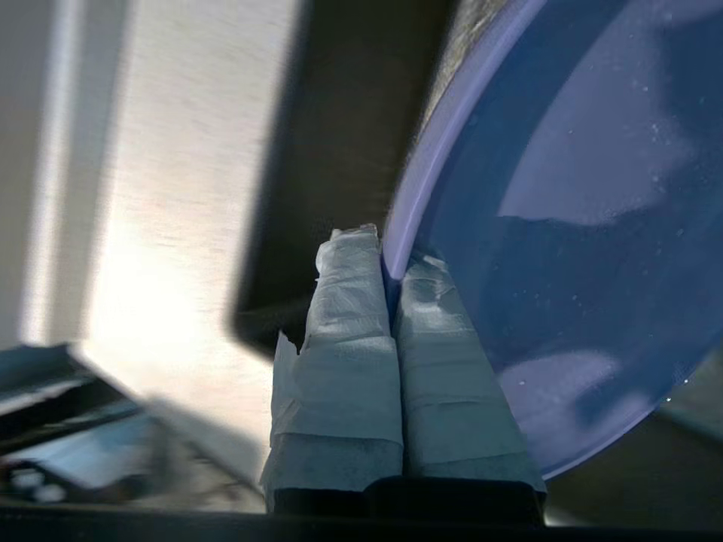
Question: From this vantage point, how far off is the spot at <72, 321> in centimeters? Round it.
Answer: approx. 44 centimeters

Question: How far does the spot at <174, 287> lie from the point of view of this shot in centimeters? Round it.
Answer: approx. 38 centimeters

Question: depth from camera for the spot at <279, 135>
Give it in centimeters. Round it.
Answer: approx. 33 centimeters

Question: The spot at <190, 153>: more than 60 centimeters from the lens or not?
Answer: no

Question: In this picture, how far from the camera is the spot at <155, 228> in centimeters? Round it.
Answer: approx. 38 centimeters

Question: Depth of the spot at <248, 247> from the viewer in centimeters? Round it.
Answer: approx. 35 centimeters

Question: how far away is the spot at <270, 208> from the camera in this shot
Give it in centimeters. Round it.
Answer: approx. 35 centimeters

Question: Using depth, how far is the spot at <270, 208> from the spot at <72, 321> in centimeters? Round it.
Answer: approx. 25 centimeters

